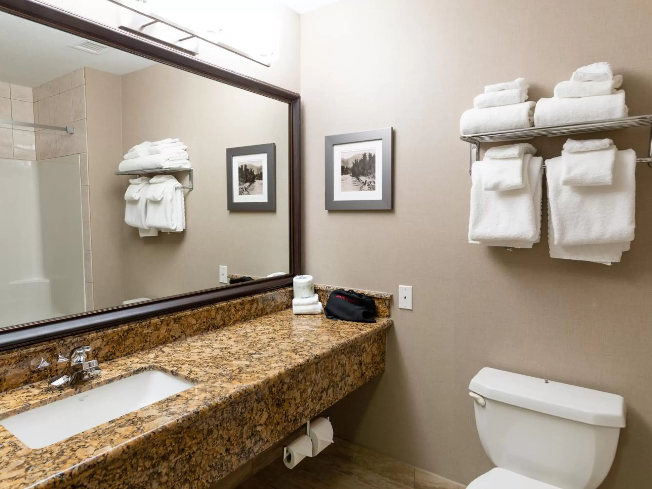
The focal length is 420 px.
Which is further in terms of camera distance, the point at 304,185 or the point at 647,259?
the point at 304,185

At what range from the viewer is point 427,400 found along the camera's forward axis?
1.98 meters

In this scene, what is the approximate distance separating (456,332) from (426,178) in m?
0.70

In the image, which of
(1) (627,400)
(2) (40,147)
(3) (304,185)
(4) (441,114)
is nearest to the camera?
(2) (40,147)

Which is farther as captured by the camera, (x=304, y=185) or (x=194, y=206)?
(x=304, y=185)

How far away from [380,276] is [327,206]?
461mm

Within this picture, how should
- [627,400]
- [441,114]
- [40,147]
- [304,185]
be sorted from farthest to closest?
1. [304,185]
2. [441,114]
3. [627,400]
4. [40,147]

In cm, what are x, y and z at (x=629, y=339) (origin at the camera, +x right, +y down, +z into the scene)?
(109, 34, 152)

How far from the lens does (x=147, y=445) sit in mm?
994

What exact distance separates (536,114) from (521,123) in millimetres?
55

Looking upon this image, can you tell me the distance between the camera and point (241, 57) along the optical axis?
1.97 m

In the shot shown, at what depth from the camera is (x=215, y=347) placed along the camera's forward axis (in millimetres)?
1608

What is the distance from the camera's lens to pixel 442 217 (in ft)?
6.15

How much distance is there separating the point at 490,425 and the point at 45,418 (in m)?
1.49

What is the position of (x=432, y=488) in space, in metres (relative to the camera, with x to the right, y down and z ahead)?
(0.49, 1.12, 1.93)

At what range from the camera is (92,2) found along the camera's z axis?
4.51 ft

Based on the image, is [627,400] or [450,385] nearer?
[627,400]

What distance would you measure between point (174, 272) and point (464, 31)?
1579 millimetres

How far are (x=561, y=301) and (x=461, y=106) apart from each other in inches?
35.2

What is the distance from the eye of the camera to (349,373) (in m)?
1.80

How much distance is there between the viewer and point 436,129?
73.6 inches

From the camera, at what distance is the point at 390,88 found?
198 centimetres

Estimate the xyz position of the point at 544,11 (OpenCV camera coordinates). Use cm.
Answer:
(83, -88, 159)
